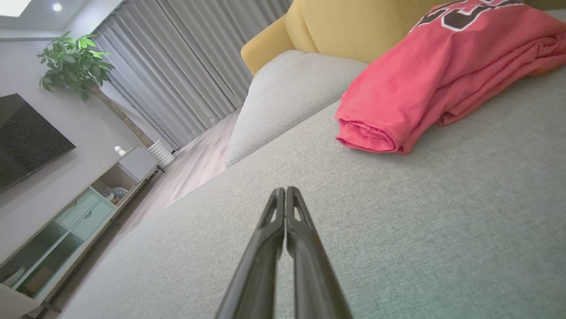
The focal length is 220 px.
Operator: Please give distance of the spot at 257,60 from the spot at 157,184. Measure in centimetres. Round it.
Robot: ~193 cm.
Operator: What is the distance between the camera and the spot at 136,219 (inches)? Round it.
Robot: ~81 in.
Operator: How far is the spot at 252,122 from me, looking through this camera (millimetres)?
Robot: ~746 mm.
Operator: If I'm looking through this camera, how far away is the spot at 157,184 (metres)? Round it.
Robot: ~2.68 m.
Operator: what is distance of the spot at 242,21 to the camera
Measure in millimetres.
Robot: ~3028 mm.
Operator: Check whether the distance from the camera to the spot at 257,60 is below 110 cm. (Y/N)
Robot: N.
